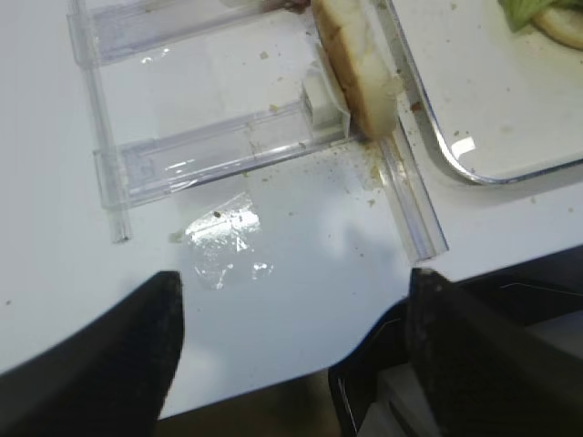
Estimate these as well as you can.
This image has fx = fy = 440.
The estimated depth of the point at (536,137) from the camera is 26.9 cm.
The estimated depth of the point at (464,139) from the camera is 27.1 cm.
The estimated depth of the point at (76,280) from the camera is 26.6 cm.
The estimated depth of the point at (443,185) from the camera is 26.8 cm.
